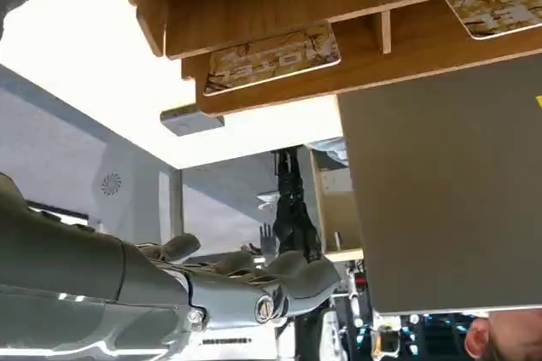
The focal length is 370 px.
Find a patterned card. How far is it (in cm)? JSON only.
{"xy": [287, 55], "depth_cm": 14.4}
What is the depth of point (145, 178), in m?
1.541
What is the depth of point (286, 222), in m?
2.190
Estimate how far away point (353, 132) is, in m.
0.313
